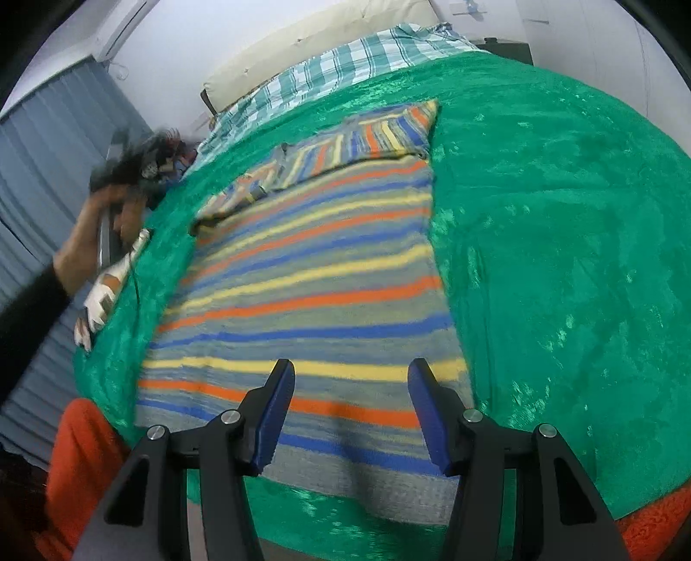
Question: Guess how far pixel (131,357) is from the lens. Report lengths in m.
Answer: Somewhere near 0.313 meters.

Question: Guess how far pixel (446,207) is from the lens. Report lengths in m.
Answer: Somewhere near 0.200 meters.

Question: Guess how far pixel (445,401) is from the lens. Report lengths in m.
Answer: Somewhere near 0.084 meters.

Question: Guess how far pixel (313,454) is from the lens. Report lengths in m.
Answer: Somewhere near 0.131 meters.

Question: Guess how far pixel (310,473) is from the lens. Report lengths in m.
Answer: Somewhere near 0.125 meters.

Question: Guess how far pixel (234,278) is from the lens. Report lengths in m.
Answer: Somewhere near 0.264 meters.

